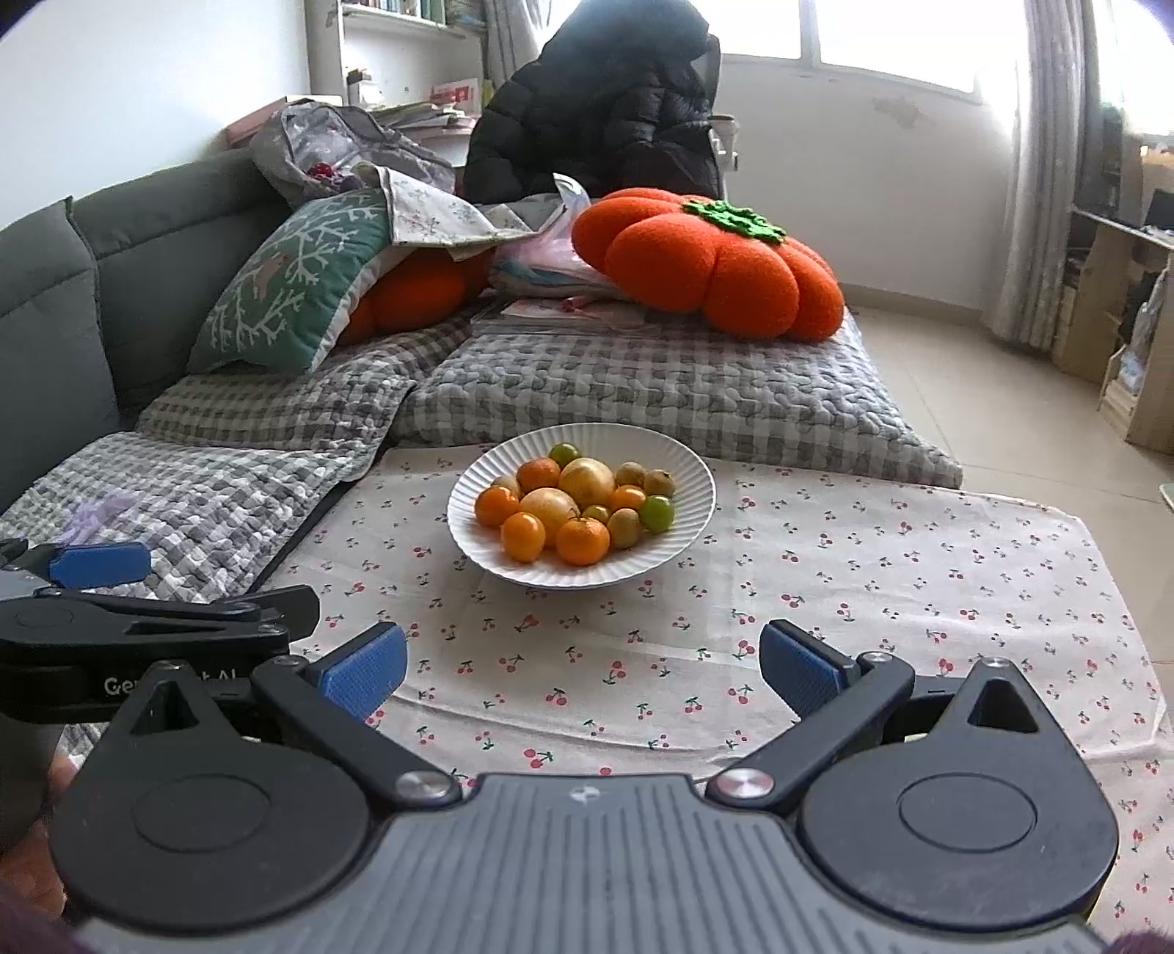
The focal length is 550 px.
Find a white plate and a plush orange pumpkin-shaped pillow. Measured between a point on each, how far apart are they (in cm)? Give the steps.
White plate: at (613, 445), depth ≈ 49.5 cm
Plush orange pumpkin-shaped pillow: at (679, 253), depth ≈ 54.3 cm
Gap across the image ≈ 23.0 cm
Depth gap = 54.3 - 49.5 = 4.8 cm
Straight-line distance = sqrt(gap across the image^2 + depth gap^2) = sqrt(23.0^2 + 4.8^2) = 23.5 cm
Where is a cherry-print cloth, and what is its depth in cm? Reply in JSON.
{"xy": [642, 674], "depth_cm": 33.5}
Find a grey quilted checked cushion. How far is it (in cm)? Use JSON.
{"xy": [792, 405], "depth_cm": 50.0}
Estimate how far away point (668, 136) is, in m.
1.009
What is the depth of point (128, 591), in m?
0.325
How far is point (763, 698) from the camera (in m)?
0.309
